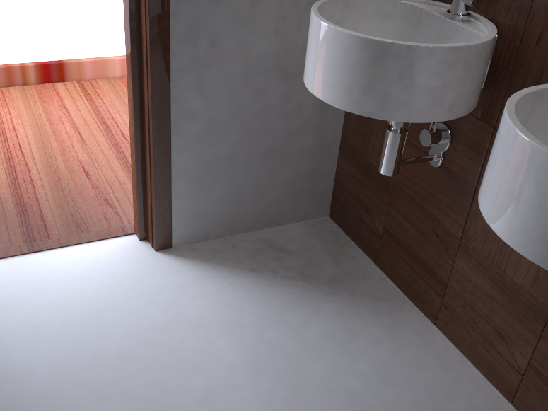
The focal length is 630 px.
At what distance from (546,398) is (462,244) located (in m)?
0.43

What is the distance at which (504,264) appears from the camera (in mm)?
1568

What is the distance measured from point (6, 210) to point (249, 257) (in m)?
0.88

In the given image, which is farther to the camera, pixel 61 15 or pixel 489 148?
pixel 61 15

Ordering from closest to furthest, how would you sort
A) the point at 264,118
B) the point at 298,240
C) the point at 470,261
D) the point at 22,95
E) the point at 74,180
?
the point at 470,261, the point at 264,118, the point at 298,240, the point at 74,180, the point at 22,95

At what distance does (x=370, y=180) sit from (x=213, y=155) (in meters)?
0.51

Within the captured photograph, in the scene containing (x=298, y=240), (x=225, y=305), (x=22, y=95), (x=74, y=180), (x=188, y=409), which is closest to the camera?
(x=188, y=409)

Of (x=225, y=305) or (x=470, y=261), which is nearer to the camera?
(x=470, y=261)

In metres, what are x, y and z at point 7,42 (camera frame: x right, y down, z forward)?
(-1.29, -0.79, 3.03)

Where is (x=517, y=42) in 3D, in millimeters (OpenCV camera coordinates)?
(541, -363, 1428)

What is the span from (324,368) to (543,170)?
3.12ft

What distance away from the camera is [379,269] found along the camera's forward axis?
2.08 meters

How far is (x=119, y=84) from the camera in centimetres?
325

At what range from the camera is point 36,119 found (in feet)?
9.25

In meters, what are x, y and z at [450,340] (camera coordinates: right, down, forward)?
(0.51, 0.39, 1.80)

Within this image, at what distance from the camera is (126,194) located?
92.0 inches

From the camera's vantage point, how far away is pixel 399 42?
1276 mm

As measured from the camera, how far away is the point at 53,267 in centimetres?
195

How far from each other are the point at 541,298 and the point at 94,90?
7.92 ft

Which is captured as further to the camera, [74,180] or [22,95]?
[22,95]

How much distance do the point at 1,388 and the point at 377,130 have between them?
129 cm

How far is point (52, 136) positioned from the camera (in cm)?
269

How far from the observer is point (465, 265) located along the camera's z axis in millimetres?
1696
